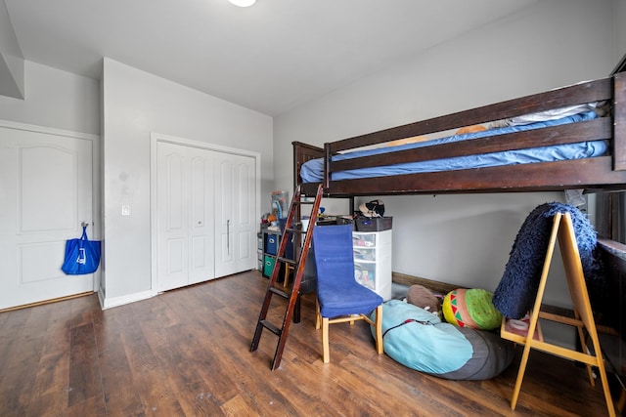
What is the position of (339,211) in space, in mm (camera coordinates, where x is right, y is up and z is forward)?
(386, -42, 3352)

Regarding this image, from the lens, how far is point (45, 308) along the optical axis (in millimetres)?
2666

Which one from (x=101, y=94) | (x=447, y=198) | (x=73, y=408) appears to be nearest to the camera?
(x=73, y=408)

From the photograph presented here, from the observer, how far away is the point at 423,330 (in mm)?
1704

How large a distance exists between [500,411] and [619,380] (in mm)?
566

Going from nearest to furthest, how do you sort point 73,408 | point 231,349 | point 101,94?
point 73,408, point 231,349, point 101,94

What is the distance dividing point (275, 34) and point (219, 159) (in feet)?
6.65

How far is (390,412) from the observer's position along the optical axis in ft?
4.34

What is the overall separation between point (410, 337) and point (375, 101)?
103 inches

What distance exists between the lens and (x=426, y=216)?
2555mm

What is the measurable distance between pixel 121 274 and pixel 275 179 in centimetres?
264

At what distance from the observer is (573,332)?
1878 millimetres

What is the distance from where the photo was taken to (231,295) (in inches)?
119

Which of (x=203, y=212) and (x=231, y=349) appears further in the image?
(x=203, y=212)

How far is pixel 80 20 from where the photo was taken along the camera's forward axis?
83.6 inches

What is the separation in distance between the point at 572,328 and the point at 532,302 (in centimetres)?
88

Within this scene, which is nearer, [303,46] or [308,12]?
[308,12]

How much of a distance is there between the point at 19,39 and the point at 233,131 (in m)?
2.27

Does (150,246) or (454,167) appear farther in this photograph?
(150,246)

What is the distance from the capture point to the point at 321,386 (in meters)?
1.52

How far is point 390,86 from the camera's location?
2.81m

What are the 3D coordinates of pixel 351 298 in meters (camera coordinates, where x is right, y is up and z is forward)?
(0.29, -0.69, 1.78)

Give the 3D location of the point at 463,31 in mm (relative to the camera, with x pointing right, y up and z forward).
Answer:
(1456, 1716, 2264)
